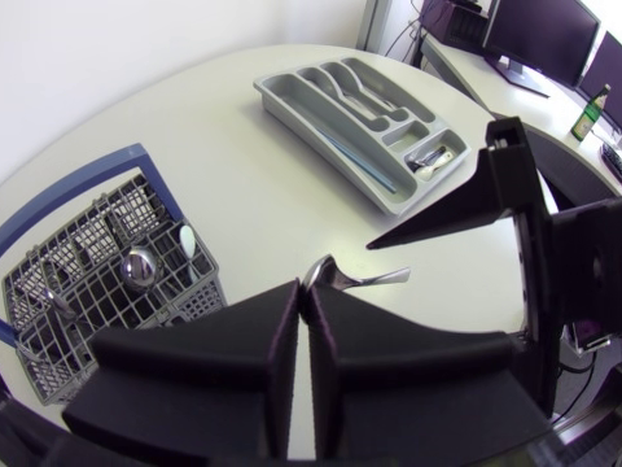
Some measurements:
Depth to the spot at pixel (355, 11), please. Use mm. From the viewpoint of this photo, the spot at pixel (355, 11) is 931 millimetres away.
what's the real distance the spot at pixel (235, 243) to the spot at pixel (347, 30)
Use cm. The spot at pixel (235, 243) and the spot at pixel (347, 30) are 108.1 centimetres apart.
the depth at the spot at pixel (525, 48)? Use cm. The spot at pixel (525, 48) has a depth from the camera of 74.7 centimetres.
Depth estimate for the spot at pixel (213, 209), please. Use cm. From where the picture was taken, the spot at pixel (213, 209) is about 39.8 centimetres away.
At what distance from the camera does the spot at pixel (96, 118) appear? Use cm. The range from the camera to the spot at pixel (96, 118) is 47.3 centimetres.
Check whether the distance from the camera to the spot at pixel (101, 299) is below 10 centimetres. No
